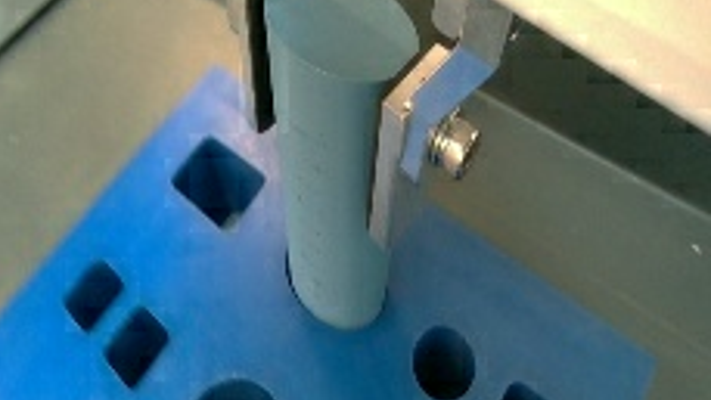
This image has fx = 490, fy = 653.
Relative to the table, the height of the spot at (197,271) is 5.0 cm.
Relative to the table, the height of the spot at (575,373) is 4.9 cm.
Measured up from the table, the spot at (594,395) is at 4.9 cm.
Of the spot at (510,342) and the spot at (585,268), the spot at (510,342) is higher.
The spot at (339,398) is 5.0 cm above the table.
